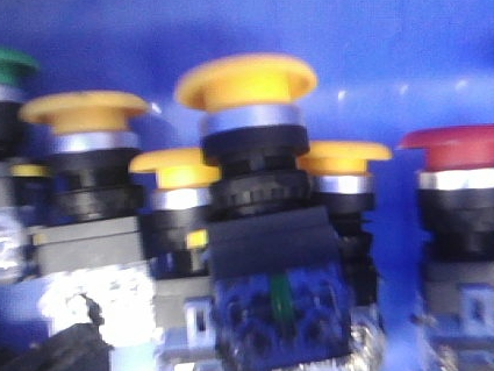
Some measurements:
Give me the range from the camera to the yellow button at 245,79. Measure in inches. 5.5
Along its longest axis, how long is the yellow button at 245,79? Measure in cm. 3.6
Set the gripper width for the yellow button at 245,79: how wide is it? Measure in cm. 1.2
